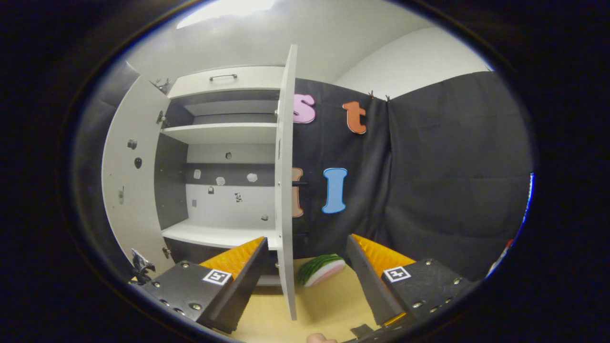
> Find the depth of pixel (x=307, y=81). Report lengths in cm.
84.8cm
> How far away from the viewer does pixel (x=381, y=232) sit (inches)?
35.1in
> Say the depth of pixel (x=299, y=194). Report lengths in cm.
79.0cm
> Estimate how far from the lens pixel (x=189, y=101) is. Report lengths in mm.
401mm
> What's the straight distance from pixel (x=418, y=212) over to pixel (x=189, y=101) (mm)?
1276mm
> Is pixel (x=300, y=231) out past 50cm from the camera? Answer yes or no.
Yes
